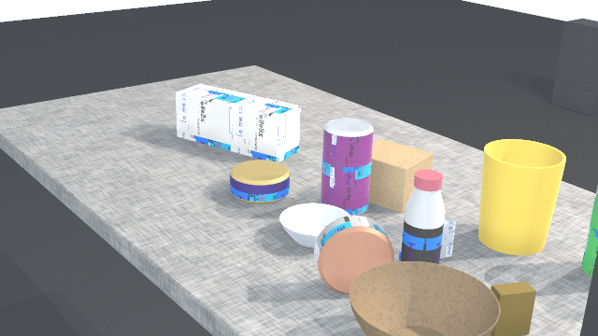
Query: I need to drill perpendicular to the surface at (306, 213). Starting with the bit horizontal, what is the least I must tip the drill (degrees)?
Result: 34 deg
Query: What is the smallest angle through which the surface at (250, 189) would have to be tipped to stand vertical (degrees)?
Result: 0 deg
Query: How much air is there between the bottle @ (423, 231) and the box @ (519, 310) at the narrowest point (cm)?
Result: 8 centimeters
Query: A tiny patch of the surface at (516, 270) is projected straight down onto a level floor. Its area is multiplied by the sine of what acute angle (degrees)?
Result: 90 deg
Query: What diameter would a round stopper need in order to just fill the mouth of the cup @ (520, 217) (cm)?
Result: 9 centimeters
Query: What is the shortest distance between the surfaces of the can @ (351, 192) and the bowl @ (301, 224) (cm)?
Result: 2 centimeters
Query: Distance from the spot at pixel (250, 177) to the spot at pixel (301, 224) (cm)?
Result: 11 centimeters
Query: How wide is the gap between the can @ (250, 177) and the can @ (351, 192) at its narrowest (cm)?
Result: 5 centimeters
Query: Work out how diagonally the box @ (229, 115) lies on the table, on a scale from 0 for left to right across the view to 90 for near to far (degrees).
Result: 32 deg
